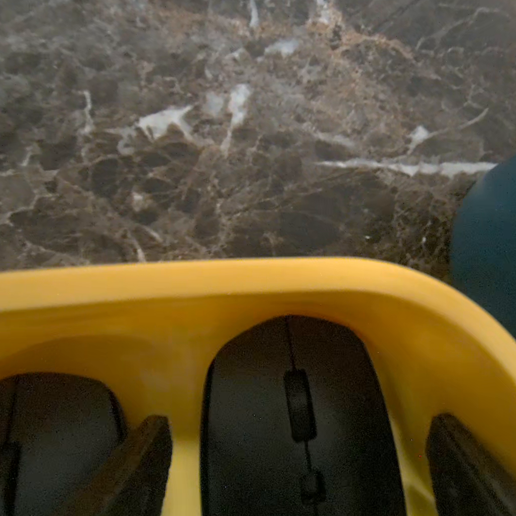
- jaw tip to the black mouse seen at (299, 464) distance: 0.3 inches
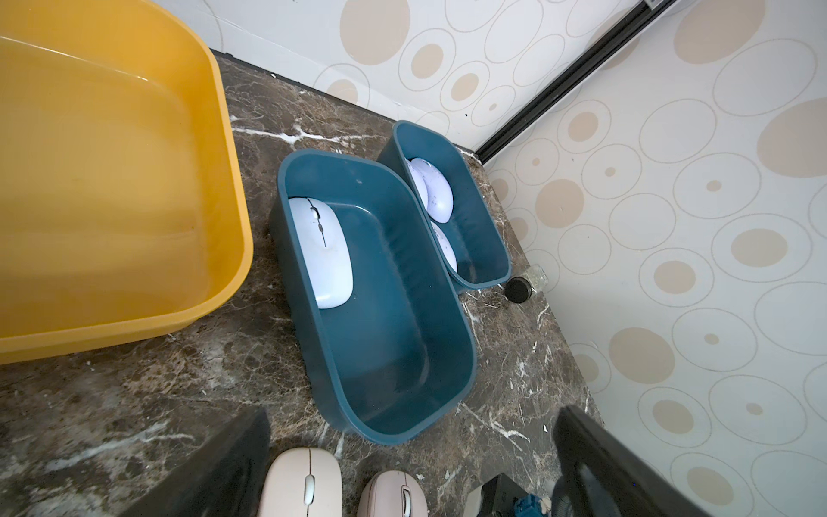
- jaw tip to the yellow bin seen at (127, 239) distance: 9.2 inches
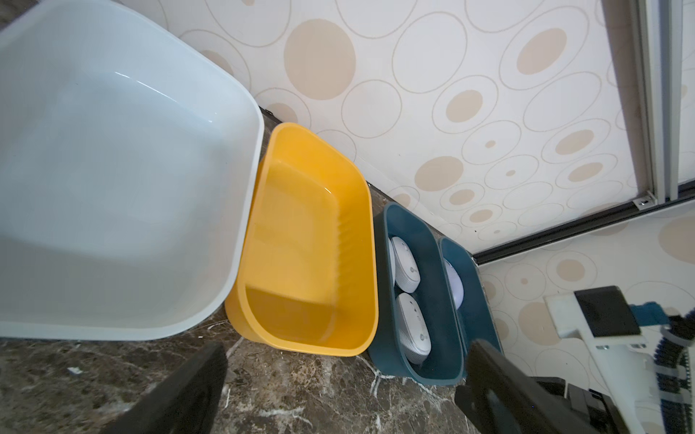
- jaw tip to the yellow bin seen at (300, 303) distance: 7.8 inches
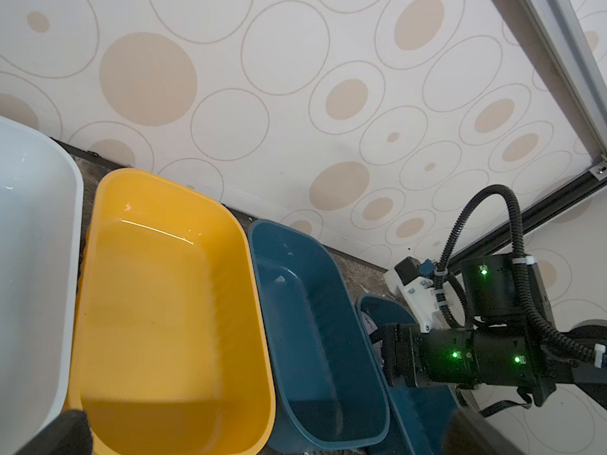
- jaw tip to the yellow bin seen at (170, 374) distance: 10.0 inches
